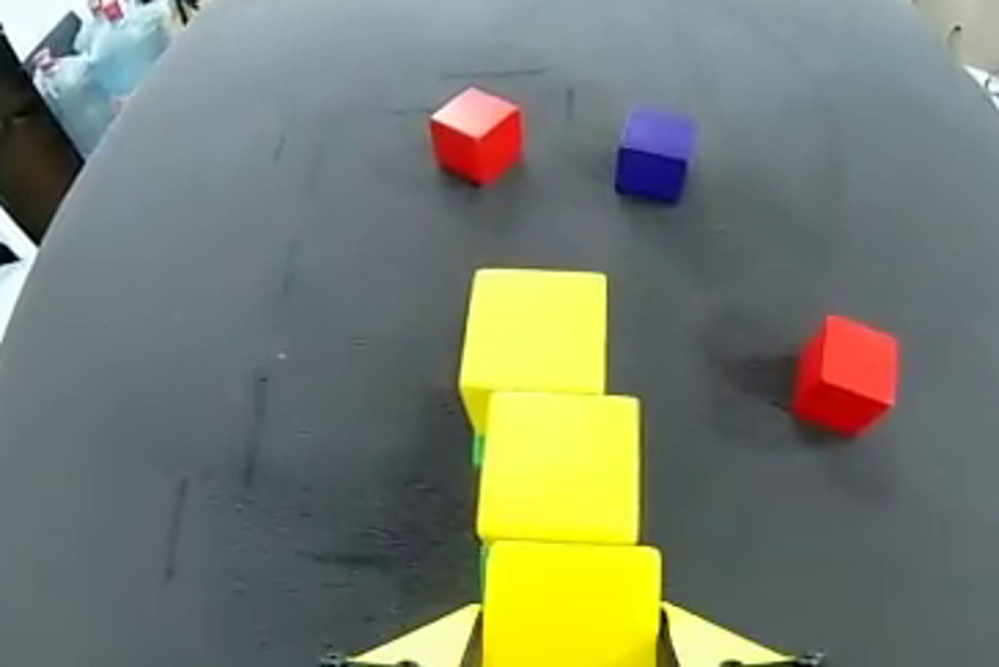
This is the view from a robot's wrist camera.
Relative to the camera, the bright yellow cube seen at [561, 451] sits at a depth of 4.5 in.
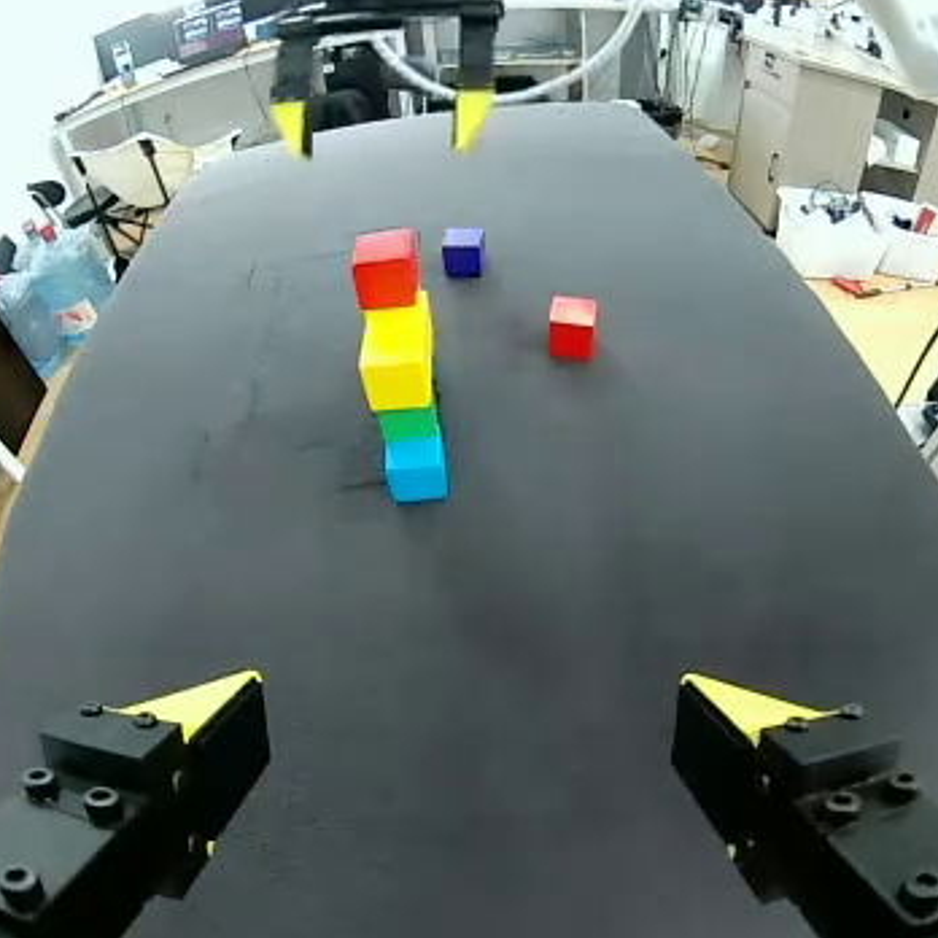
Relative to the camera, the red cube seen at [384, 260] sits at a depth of 10.4 in.
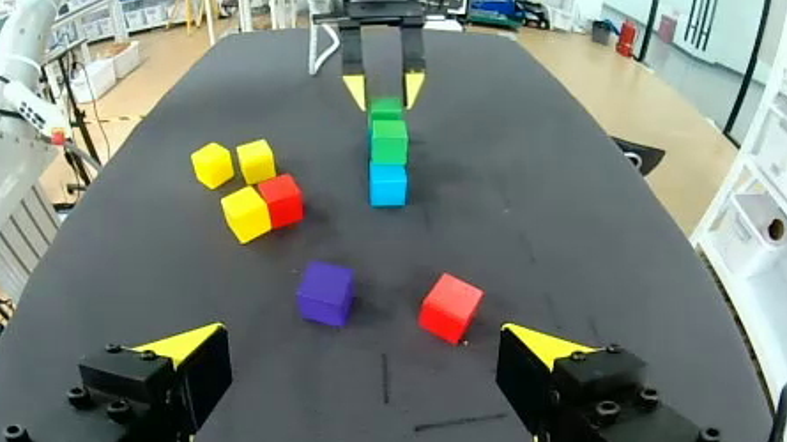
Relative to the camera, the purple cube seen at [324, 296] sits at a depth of 8.9 in.
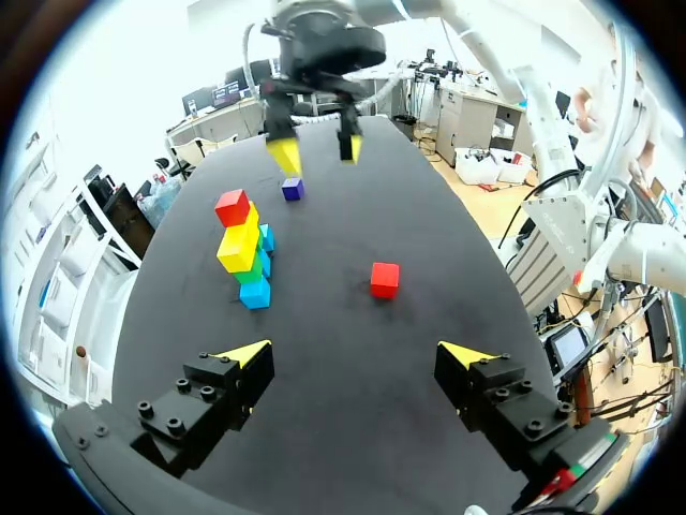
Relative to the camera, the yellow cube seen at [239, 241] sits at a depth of 8.7 in.
